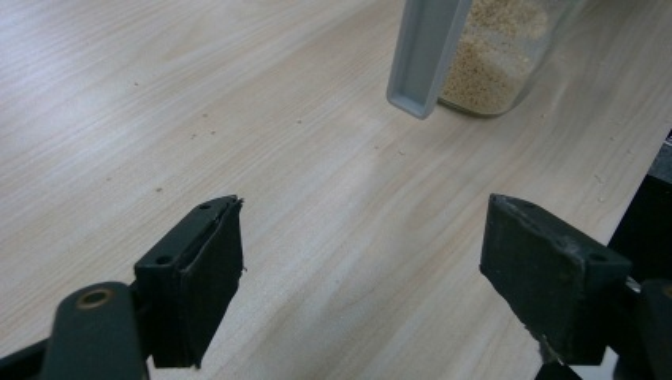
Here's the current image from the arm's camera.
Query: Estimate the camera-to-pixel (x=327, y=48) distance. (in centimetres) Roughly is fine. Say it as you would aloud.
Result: Twenty-two centimetres.
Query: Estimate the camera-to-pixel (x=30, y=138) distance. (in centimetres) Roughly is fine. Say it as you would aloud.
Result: Seventeen centimetres.
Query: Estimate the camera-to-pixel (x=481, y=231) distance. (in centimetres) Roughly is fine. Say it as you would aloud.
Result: Fifteen centimetres.
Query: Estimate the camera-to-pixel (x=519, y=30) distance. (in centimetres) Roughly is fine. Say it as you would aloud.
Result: Fifteen centimetres.
